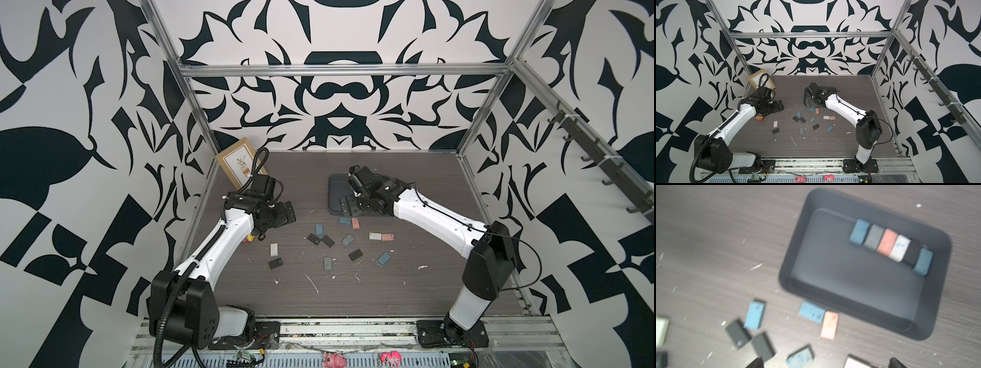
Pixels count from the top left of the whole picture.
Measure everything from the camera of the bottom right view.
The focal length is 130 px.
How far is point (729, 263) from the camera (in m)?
0.258
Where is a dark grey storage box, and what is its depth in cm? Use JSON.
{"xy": [790, 269], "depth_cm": 25.0}
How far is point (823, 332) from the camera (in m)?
0.236
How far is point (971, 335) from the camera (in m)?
0.248
